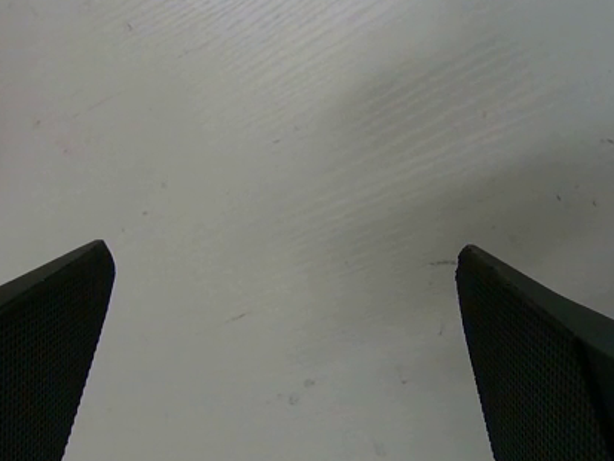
Operator: From where this photo was taken, how far away is the spot at pixel column 165, row 23?
Robot: Roughly 26.9 cm
Operator: what depth is the spot at pixel column 525, row 101 at
Robot: Roughly 24.5 cm
Operator: Where along the depth axis is the spot at pixel column 339, row 289, counting from the camera?
Robot: Roughly 29.7 cm
Operator: Distance between the spot at pixel column 399, row 18 and the spot at pixel column 454, row 40 please
Robot: Roughly 2.5 cm
Operator: At what distance from the camera does the spot at pixel column 448, row 223 appear?
Robot: Roughly 27.2 cm
Operator: In this picture, how far from the camera is the spot at pixel column 454, row 40?
Robot: Roughly 24.3 cm
